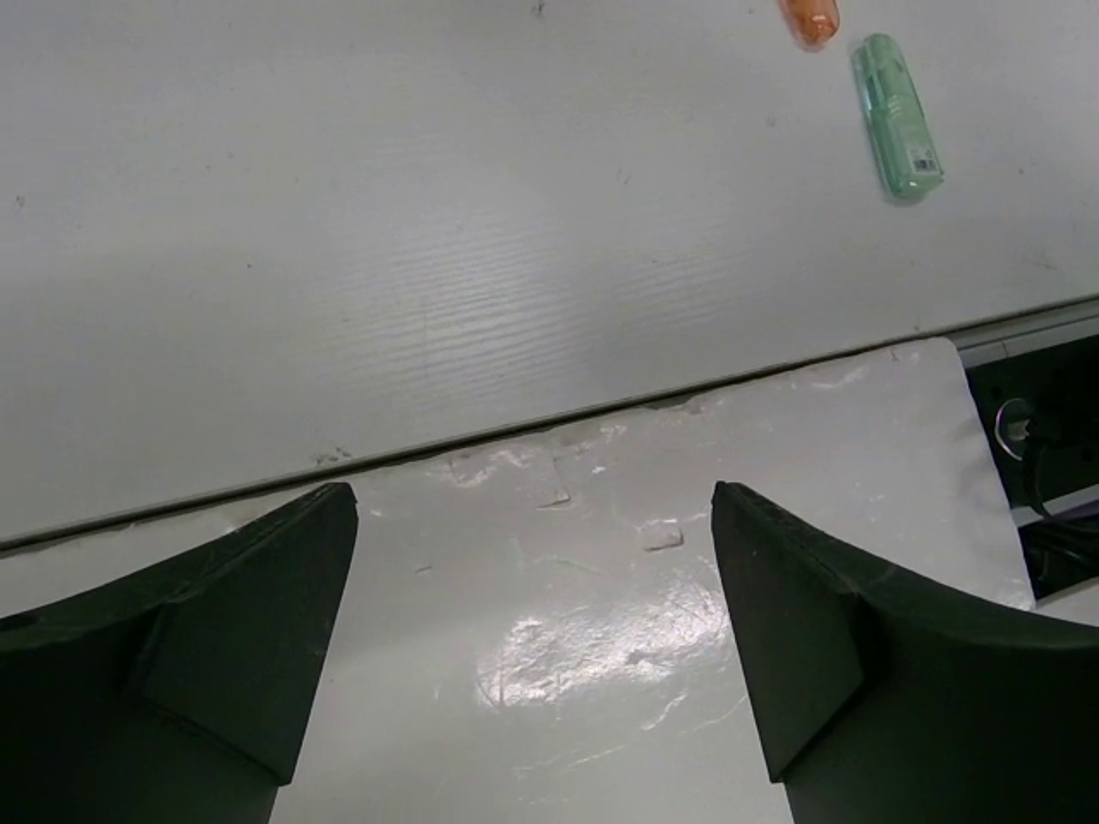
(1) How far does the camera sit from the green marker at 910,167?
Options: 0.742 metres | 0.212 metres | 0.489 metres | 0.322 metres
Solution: 0.322 metres
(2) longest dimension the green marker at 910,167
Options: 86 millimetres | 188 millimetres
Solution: 86 millimetres
